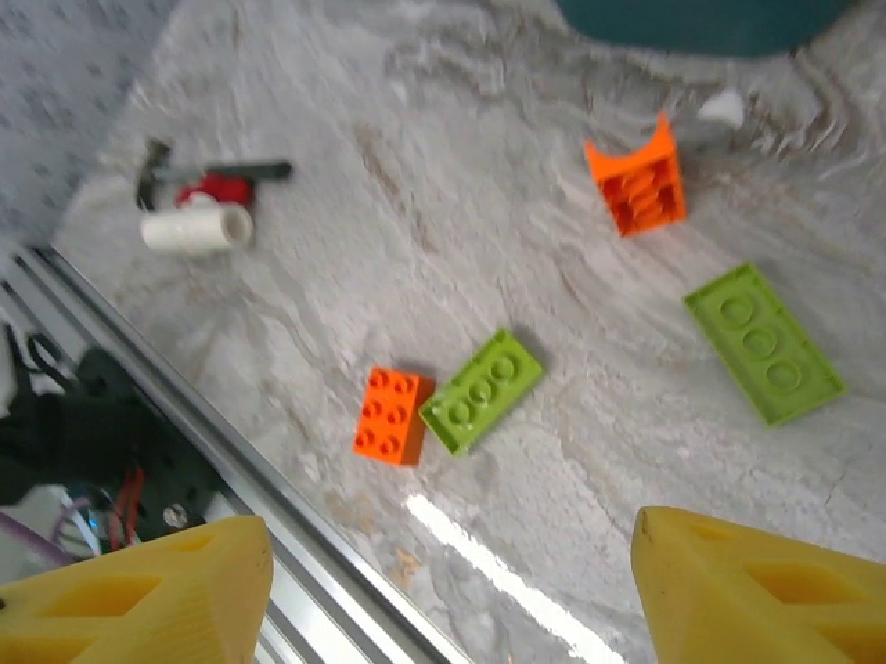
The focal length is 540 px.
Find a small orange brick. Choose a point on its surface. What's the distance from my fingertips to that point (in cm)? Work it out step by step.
Where the fingertips would meet: pixel (451, 537), depth: about 9.3 cm
Small orange brick: pixel (389, 414), depth: about 28.2 cm
Ahead = object depth - fingertip depth = 28.2 - 9.3 = 18.9 cm
Right of the fingertips: about -3.0 cm
Down from the fingertips: about 0.7 cm
Straight-line distance = sqrt(ahead^2 + right^2 + down^2) = sqrt(18.9^2 + (-3.0)^2 + 0.7^2) = 19.1 cm
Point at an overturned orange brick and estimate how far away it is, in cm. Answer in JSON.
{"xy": [637, 187], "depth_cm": 22.6}
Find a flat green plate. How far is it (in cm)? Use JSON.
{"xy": [764, 345], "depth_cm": 22.0}
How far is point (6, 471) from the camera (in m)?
0.302
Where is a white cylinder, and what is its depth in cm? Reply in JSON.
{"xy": [197, 228], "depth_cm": 37.6}
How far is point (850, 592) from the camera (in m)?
0.064
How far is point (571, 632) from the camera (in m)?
0.239
